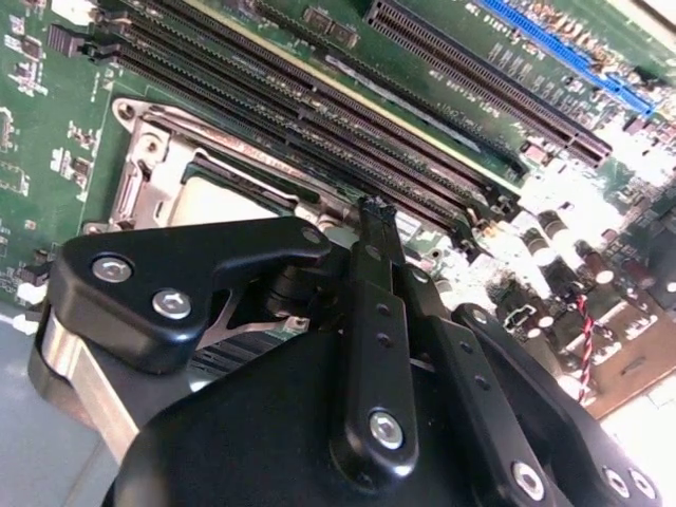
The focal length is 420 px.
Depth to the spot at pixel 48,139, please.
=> Maybe 15.0 centimeters.
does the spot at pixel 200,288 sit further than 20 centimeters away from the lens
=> No
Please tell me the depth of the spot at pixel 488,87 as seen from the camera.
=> The camera is 12.5 centimeters from the spot at pixel 488,87.
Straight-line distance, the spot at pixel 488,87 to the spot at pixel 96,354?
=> Estimated: 12.2 centimeters.
